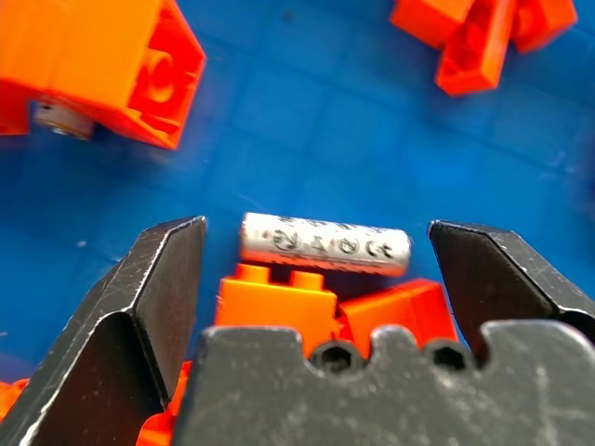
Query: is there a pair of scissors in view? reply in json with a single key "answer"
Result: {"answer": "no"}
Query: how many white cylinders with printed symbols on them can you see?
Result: just one
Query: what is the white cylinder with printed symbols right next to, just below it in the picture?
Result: an orange toy brick
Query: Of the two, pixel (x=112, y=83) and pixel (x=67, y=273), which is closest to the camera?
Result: Pixel (x=112, y=83).
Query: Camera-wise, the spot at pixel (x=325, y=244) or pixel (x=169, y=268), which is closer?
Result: Pixel (x=169, y=268).
